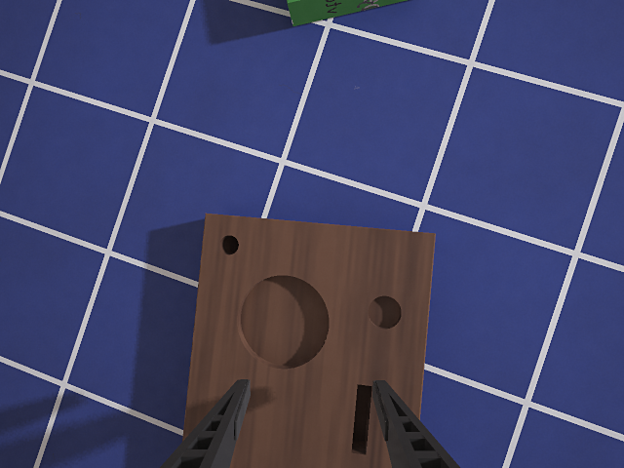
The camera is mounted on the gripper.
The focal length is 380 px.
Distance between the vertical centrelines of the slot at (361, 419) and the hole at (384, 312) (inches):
1.6 inches
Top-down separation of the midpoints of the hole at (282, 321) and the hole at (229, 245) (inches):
1.4 inches
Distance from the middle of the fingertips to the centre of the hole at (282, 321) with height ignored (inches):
0.8 inches
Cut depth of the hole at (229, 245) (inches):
0.5 inches
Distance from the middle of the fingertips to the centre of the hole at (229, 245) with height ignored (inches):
2.2 inches
